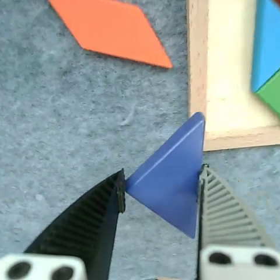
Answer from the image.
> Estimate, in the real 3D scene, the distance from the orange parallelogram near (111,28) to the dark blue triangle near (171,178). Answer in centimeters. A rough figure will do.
8
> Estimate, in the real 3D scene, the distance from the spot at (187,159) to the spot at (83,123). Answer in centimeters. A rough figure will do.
8
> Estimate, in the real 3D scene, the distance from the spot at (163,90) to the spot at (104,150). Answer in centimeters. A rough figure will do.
6
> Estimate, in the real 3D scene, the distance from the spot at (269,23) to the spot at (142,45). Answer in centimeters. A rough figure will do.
6
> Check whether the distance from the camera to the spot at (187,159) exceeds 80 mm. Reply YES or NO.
YES
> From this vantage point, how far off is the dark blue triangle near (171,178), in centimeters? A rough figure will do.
12
